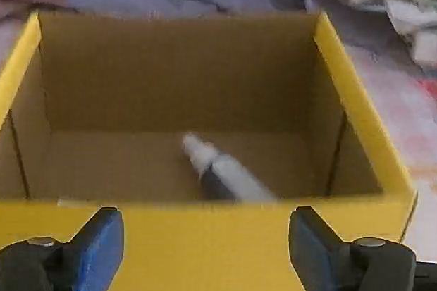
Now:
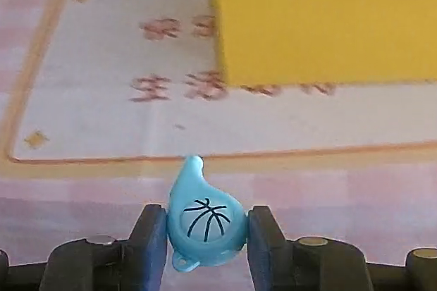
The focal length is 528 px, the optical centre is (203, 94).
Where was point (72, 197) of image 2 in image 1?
out of view
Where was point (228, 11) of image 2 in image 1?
out of view
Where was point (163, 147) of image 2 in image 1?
out of view
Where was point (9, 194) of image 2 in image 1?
out of view
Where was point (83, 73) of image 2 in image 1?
out of view
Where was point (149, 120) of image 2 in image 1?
out of view
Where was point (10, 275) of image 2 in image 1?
on the gripper
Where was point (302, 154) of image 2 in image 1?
out of view
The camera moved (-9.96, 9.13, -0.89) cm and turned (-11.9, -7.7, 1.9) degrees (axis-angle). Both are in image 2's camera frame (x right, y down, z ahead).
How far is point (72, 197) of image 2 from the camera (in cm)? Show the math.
In image 1: out of view, so can't triangulate
Depth by eye ≈ 29.5 cm
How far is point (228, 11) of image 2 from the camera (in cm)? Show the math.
In image 1: out of view, so can't triangulate
Depth by eye ≈ 29.9 cm
